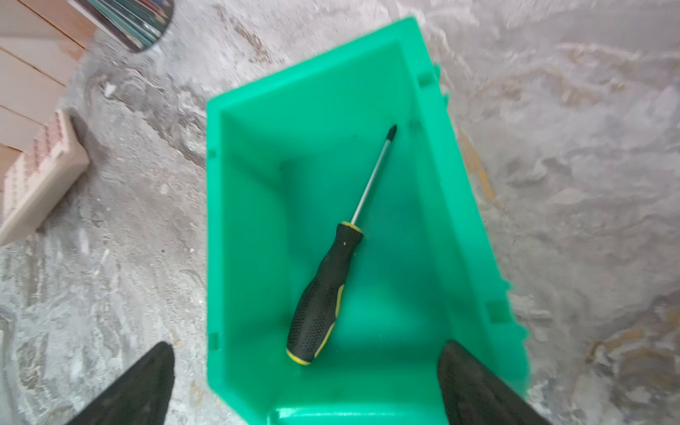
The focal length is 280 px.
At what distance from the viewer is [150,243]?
0.247 meters

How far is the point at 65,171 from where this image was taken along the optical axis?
0.914 feet

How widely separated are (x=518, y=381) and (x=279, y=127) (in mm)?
164

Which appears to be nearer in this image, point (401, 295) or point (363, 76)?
point (363, 76)

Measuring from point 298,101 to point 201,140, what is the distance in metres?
0.145

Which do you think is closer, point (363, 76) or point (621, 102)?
point (363, 76)

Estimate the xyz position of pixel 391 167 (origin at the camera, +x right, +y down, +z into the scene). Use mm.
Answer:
(35, -30, 198)

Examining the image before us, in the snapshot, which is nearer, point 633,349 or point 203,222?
point 633,349

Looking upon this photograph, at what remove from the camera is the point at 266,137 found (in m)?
0.186

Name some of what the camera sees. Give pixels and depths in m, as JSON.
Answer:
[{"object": "bin", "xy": [245, 235], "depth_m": 0.157}, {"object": "screwdriver", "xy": [324, 295], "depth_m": 0.172}]

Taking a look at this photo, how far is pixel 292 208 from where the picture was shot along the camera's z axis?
0.211 meters

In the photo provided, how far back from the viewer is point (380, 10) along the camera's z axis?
9.12 inches

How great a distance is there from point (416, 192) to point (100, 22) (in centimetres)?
36.6

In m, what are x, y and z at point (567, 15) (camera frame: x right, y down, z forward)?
(0.147, -0.120, 0.193)

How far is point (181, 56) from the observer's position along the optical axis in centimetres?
29.0

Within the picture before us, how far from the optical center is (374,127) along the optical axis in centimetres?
19.8

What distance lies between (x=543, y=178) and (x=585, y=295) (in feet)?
0.203

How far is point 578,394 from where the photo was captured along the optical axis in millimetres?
154
